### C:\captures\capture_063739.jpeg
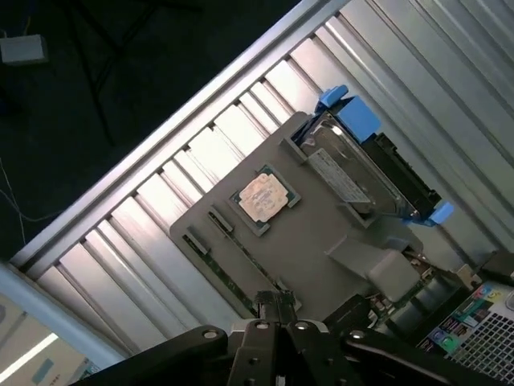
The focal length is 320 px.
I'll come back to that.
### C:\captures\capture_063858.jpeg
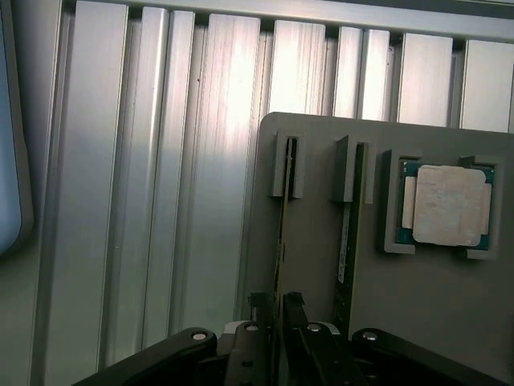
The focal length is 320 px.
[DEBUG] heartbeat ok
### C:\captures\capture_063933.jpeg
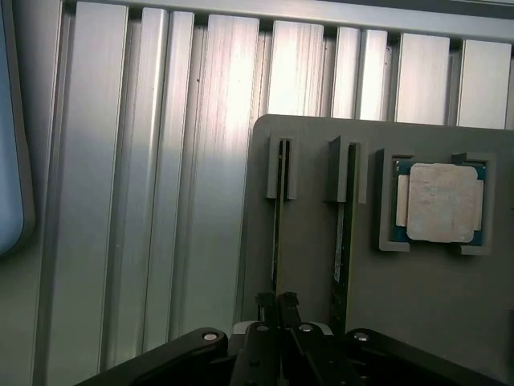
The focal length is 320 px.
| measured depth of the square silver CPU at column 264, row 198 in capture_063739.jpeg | 345 mm. |
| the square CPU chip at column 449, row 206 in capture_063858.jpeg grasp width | 49 mm. |
